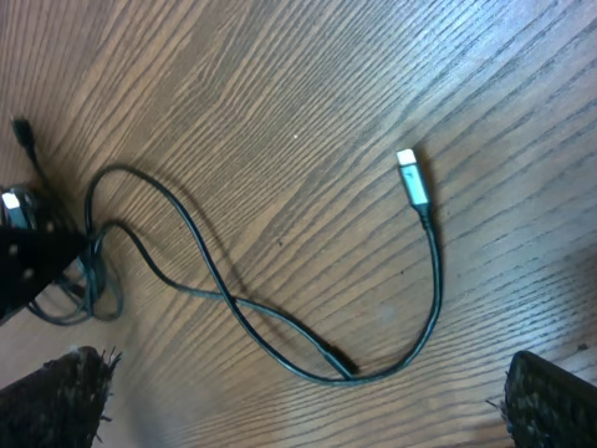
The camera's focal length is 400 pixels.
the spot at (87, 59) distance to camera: 11.5 in
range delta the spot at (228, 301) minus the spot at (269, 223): 1.8 in
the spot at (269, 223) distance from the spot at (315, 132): 2.8 in
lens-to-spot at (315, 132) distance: 8.7 in
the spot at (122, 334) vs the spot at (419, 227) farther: the spot at (122, 334)
